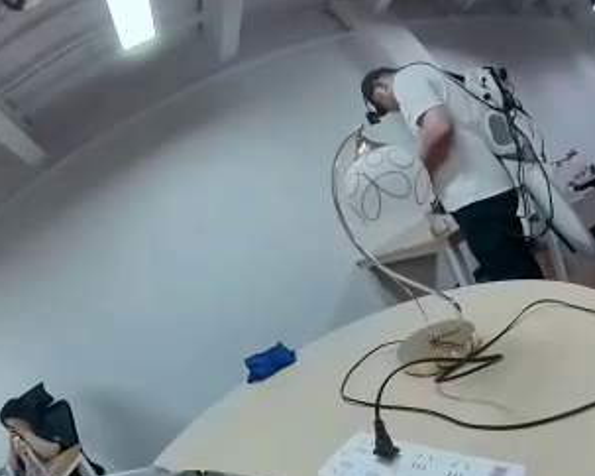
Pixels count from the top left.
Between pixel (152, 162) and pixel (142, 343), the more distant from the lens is pixel (152, 162).
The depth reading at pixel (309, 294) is 6.5 feet.
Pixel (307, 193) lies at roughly 7.1 feet from the camera.
